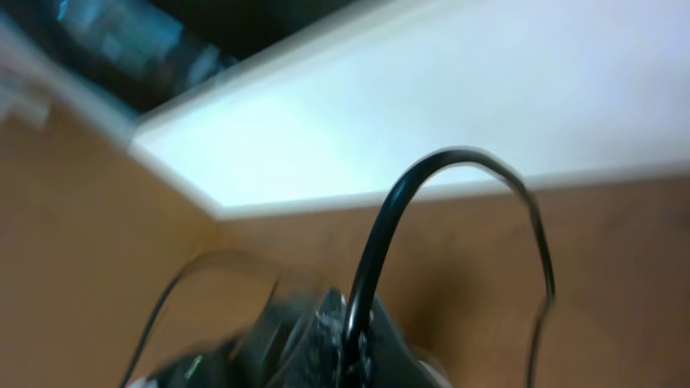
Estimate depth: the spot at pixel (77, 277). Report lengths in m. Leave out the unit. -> 0.864
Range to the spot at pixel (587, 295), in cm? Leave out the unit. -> 46.9
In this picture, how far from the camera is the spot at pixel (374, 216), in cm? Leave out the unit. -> 78.3
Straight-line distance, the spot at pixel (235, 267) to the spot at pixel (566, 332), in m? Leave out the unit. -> 0.764
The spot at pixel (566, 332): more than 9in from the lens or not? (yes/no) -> Yes
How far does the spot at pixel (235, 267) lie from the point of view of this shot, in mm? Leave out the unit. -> 949
